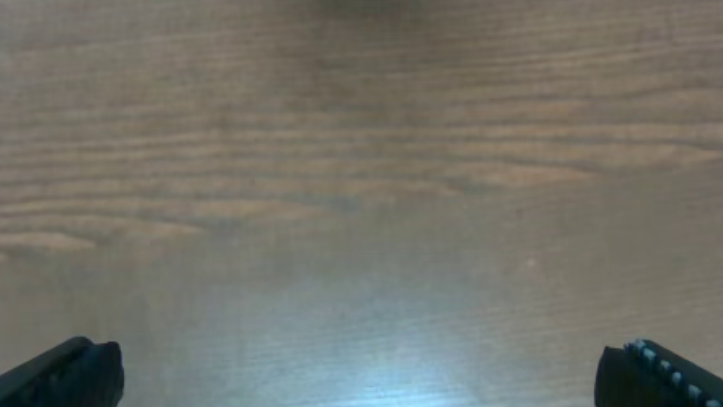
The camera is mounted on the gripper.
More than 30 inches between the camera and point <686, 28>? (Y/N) N
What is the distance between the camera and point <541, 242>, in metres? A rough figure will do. 0.36
